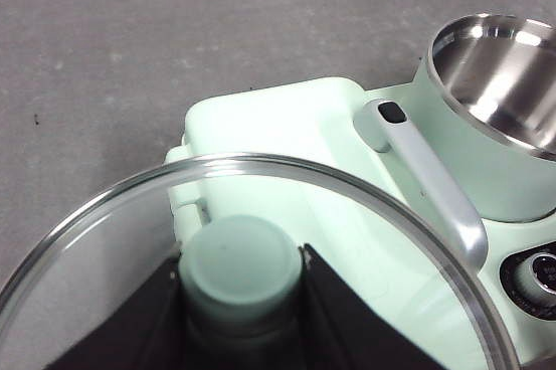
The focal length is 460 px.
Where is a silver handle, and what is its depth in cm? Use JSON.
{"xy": [382, 125], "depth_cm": 33.7}
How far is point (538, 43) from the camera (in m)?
0.401
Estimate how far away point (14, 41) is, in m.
0.553
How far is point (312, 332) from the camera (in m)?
0.091
